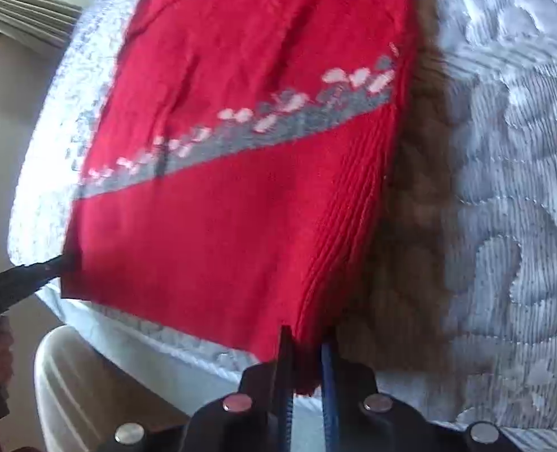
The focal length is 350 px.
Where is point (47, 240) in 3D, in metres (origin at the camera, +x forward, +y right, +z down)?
(0.471, -0.376, 0.016)

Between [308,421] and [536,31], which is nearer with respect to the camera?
[536,31]

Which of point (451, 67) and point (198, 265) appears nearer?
point (451, 67)

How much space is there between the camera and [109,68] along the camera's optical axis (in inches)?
18.73

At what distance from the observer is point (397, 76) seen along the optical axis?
15.4cm

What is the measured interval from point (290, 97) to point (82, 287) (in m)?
0.296

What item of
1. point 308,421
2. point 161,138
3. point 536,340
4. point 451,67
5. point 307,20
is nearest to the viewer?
point 536,340

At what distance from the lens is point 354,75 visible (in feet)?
0.566

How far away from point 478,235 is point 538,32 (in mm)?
106

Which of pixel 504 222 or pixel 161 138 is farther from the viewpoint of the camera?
pixel 161 138

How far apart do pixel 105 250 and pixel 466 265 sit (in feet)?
1.036

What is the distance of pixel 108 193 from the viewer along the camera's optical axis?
1.118 feet

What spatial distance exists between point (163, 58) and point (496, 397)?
0.410 m

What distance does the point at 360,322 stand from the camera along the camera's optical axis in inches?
6.08

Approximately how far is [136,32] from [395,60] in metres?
0.437

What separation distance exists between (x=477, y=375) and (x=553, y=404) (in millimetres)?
39

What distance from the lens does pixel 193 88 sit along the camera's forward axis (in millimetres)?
278

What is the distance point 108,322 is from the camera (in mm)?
320

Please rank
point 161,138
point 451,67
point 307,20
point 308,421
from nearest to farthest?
point 451,67
point 308,421
point 307,20
point 161,138

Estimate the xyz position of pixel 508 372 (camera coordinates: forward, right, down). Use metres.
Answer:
(0.109, 0.093, 0.058)

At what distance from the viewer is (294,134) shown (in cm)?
19.1

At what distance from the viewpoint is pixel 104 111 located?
41.9cm

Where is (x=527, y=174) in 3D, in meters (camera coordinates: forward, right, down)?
(0.113, 0.100, -0.023)
